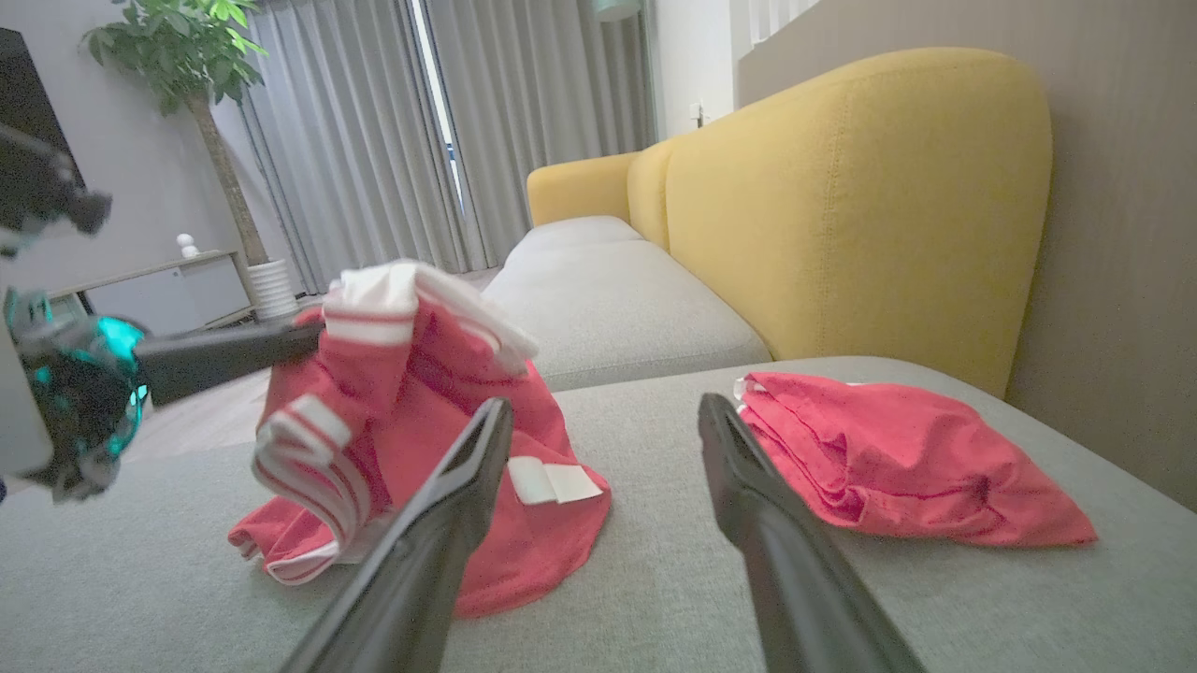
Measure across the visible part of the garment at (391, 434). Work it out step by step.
Physical span ≈ 18.9 cm
Opposite edges: (266, 401), (610, 492)
Span in the image = sqrt((610 - 266)^2 + (492 - 401)^2) = 356 px
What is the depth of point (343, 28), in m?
3.090
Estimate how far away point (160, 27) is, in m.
2.245
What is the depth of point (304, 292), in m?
3.683
